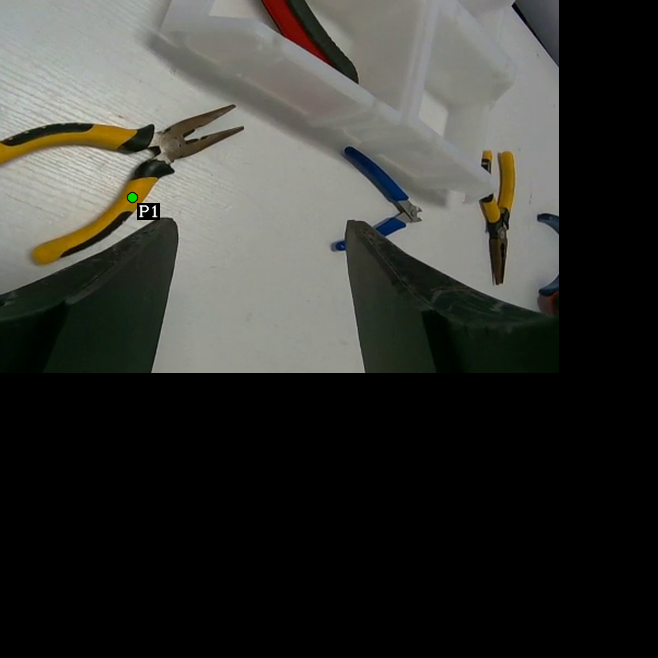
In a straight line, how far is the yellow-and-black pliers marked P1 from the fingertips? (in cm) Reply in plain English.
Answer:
The gap is 15 cm.
